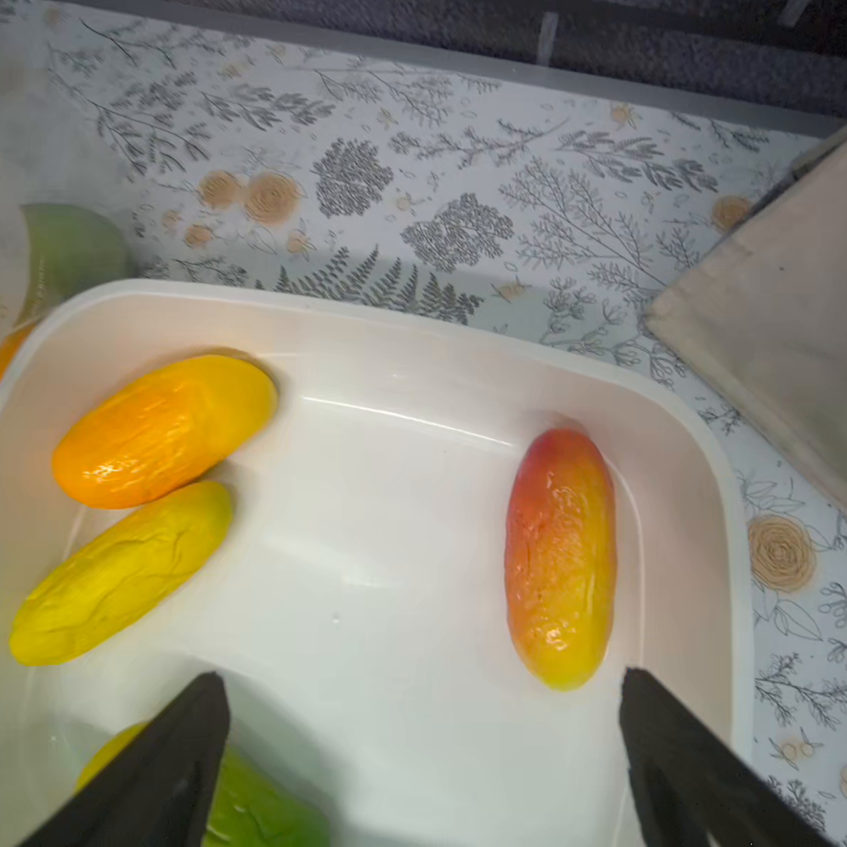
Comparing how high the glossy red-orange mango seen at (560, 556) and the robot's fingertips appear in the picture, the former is higher.
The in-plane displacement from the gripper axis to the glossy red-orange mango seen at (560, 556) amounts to 2.7 inches to the right and 2.6 inches down.
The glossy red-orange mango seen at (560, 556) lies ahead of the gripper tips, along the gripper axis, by 4.5 inches.
